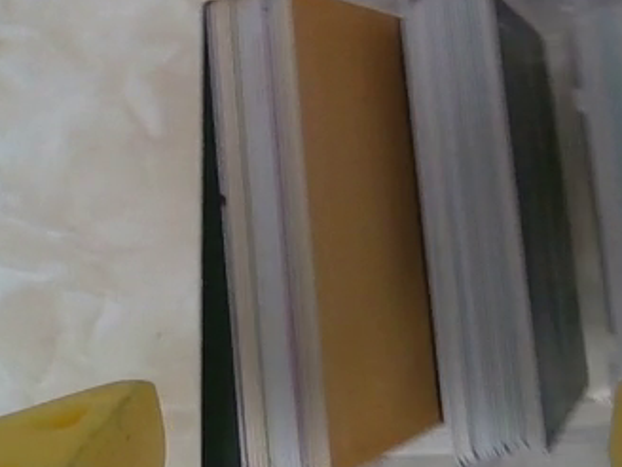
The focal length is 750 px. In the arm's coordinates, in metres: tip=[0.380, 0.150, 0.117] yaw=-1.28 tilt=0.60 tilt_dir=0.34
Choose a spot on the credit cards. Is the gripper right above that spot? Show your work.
Credit cards: at (346, 261)
Where the gripper would land: (394, 363)
Error right in the image ≈ -0.008 m
Error up in the image ≈ 0.018 m
Image right, in the arm's axes = (cos(yaw), sin(yaw)) = (cos(-1.28), sin(-1.28)) = (0.287, -0.958)
Image up, in the arm's axes = (-sin(yaw), cos(yaw)) = (0.958, 0.287)
Move = error right × image right + error up × image up = -0.008 × (0.287, -0.958) + 0.018 × (0.958, 0.287) = (0.015, 0.013) m
New position = tip + move = (0.380, 0.150) + (0.015, 0.013) = (0.395, 0.163) m
Length of the move = √(0.015² + 0.013²) = 0.01985 m
Lined up (within 0.02 m)? 0.01985 < 0.02, so yes
